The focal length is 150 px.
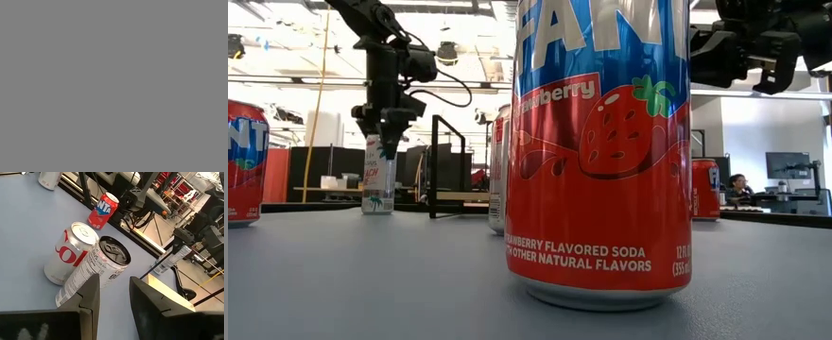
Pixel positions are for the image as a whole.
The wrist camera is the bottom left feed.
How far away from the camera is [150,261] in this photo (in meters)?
0.66

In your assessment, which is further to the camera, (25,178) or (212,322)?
(25,178)

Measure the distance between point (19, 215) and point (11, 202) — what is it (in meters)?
0.05

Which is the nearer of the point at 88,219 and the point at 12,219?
the point at 12,219

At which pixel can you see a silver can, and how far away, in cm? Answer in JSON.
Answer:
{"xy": [68, 251], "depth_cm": 25.1}

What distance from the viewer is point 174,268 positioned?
736mm

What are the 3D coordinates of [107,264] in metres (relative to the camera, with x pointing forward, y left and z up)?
(0.196, 0.007, -0.011)

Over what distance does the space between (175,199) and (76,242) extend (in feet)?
14.85

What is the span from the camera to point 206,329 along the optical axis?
4.0 cm

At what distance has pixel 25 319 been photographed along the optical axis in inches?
1.36

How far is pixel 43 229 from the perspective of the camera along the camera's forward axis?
15.38 inches

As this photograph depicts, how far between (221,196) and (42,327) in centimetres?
54.6

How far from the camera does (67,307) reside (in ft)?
0.20

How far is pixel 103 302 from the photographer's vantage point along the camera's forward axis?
13.88 inches

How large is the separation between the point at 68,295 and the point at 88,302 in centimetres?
19.8

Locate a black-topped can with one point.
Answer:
(92, 272)

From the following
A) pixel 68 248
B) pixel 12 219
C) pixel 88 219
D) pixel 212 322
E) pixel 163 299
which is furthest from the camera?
pixel 88 219

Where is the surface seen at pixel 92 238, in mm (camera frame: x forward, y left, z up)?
(267, 34, 31)

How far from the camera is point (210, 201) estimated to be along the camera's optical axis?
454 millimetres
